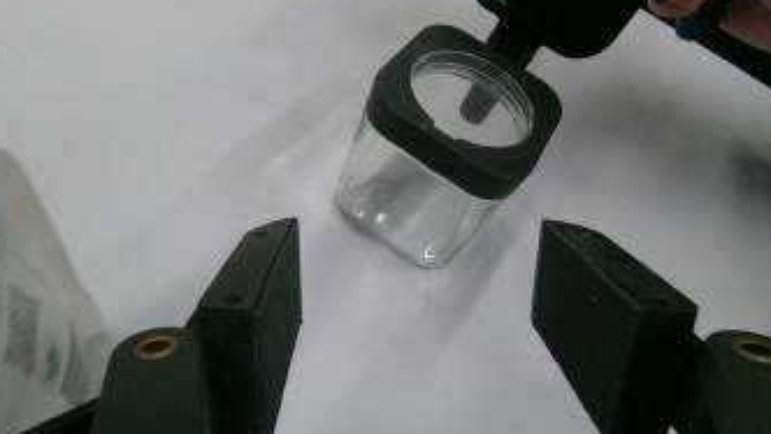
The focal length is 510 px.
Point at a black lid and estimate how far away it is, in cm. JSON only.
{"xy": [486, 170], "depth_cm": 19.2}
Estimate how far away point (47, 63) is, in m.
0.263
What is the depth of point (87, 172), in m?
0.237
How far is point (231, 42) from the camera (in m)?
0.306
